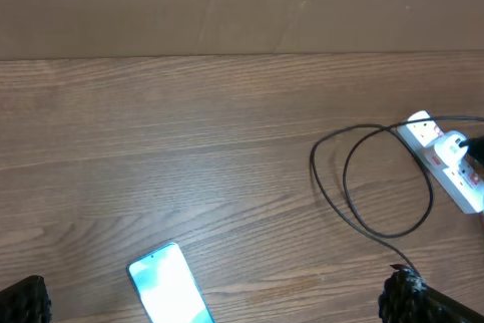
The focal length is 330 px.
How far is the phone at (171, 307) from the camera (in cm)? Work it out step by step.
Actual size ≈ 7.6 cm
Opposite edges: (149, 318), (201, 294)
Size in the image = √((201 − 149)² + (318 − 294)²) = 57 px
Distance = focal length × actual size / size in the image = 330 × 7.6 / 57 = 44.0 cm
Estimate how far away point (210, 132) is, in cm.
52.5
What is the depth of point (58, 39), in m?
0.463
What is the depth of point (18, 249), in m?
0.424
